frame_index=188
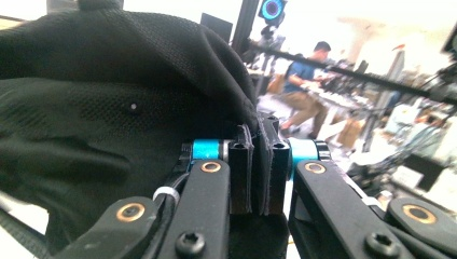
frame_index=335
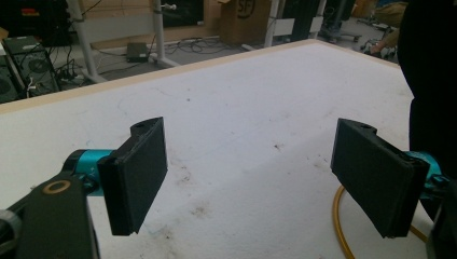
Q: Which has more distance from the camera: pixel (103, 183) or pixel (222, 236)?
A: pixel (222, 236)
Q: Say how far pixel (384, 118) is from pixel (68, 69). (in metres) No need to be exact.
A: about 2.0 meters
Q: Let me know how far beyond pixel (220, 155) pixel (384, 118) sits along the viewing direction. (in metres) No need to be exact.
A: about 0.1 meters
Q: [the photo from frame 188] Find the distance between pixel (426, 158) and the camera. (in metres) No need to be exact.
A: about 2.4 meters
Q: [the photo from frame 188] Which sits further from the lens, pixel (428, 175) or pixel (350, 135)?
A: pixel (350, 135)
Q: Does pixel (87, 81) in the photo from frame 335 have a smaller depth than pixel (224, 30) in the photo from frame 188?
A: yes
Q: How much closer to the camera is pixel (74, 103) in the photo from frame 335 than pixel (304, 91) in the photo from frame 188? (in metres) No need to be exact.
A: 2.8 meters
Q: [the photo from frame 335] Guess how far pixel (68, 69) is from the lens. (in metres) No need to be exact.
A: about 1.7 meters
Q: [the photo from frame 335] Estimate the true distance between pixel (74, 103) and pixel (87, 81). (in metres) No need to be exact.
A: about 1.5 meters
